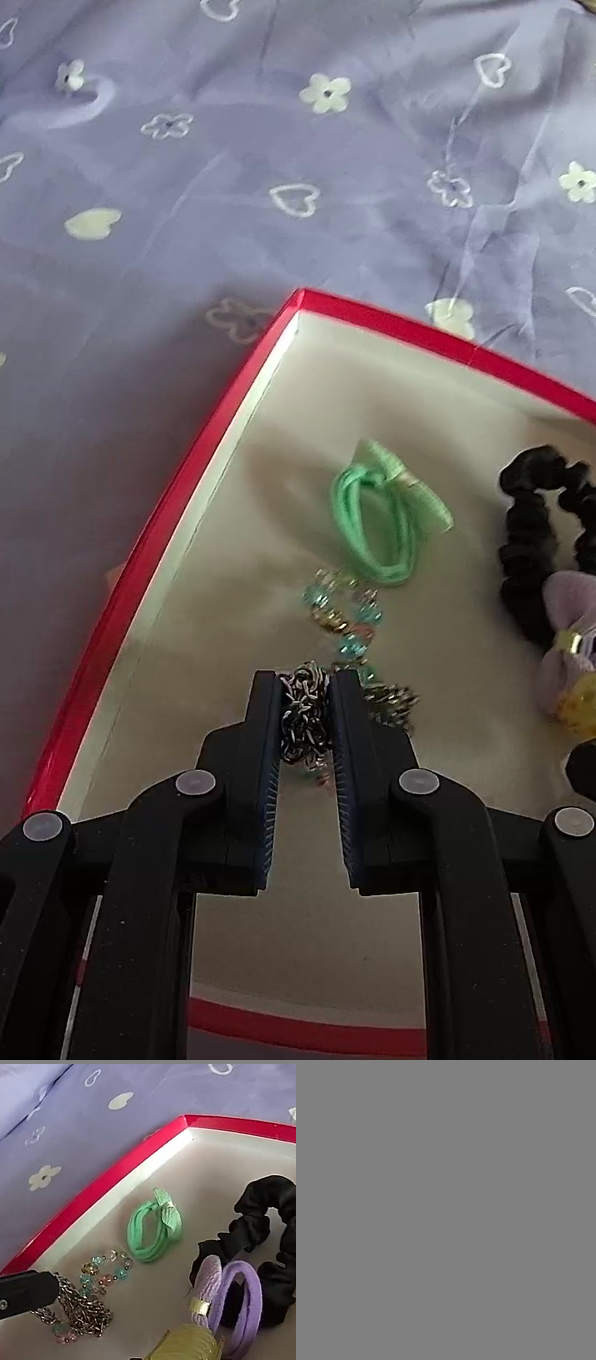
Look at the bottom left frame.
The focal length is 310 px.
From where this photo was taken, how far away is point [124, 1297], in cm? Maybe 18.5 cm.
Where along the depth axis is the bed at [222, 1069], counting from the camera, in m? I'd say 0.365 m.
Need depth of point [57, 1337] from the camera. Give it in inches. 7.0 in, roughly.
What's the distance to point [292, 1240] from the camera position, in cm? Its depth is about 14.1 cm.
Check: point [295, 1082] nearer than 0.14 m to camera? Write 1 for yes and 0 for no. 0
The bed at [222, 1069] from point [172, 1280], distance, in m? It comes to 0.304 m.
